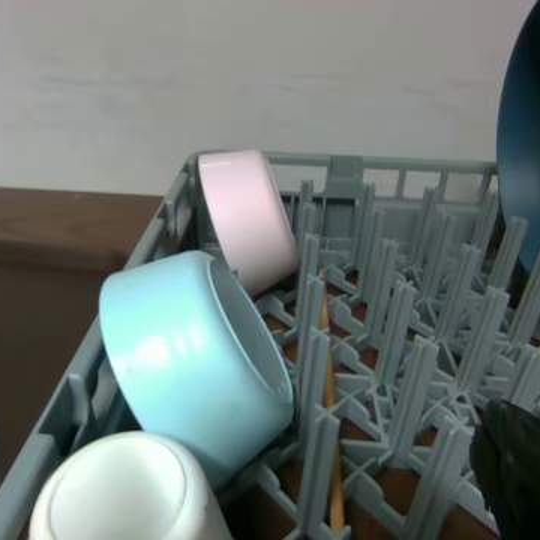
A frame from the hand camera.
(1) What is the depth gap between the gripper fingertips and the white cup seen at (129, 492), along the approach direction only? No need to be exact.
Solution: Roughly 0.04 m
(2) tell me up or down in the wrist image to point at the white cup seen at (129, 492)
Solution: Down
